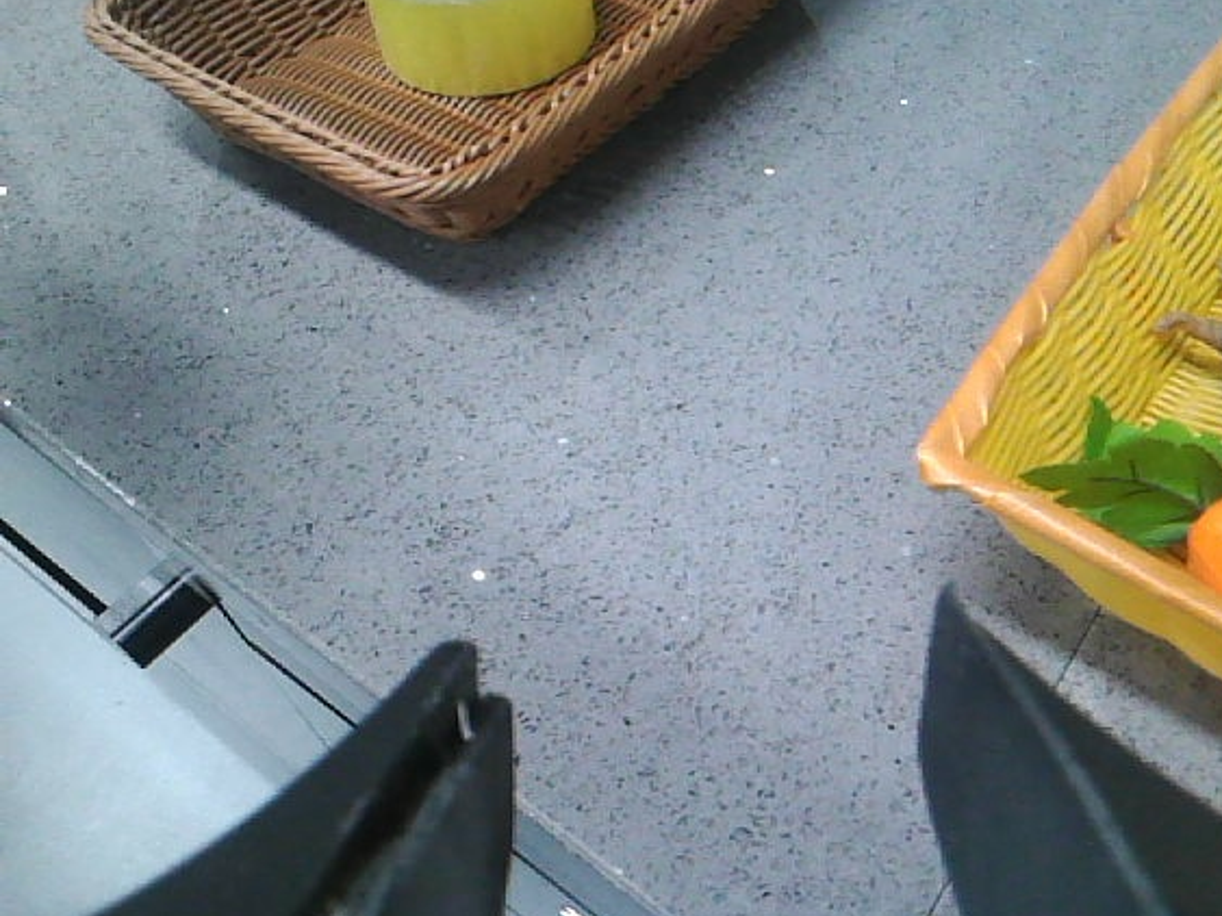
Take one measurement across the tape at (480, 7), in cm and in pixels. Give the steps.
True size ≈ 10.6 cm
Edges: (370, 8), (593, 8)
Size in the image = 593 − 370 = 223 px
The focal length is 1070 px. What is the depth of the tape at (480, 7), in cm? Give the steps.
Depth = focal length × true size / size in the image = 1070 × 10.6 / 223 = 50.9 cm
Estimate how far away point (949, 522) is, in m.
0.373
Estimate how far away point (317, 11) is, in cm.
57.3
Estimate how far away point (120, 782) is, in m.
1.172
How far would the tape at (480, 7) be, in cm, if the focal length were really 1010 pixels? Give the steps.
Depth = focal length × true size / size in the image = 1010 × 10.6 / 223 = 48.0 cm
